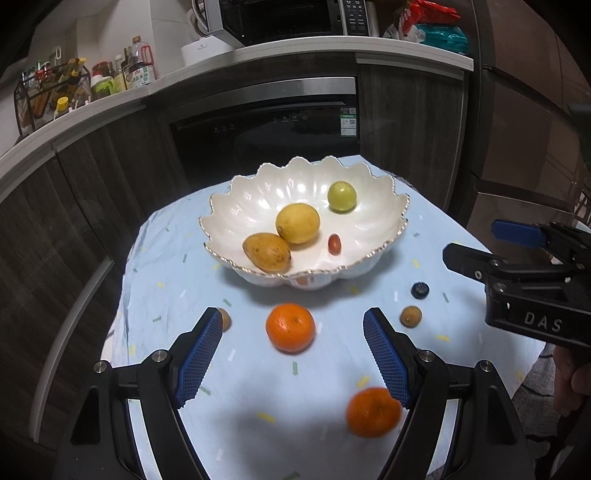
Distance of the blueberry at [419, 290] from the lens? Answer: Measured from the camera, the blueberry at [419, 290] is 22.8 centimeters away.
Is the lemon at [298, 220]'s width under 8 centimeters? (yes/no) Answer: yes
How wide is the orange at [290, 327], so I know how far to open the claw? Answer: For the orange at [290, 327], the width is 4.4 centimeters.
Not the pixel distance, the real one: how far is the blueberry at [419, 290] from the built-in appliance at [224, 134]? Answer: From the blueberry at [419, 290] to the built-in appliance at [224, 134] it is 65.0 centimeters.
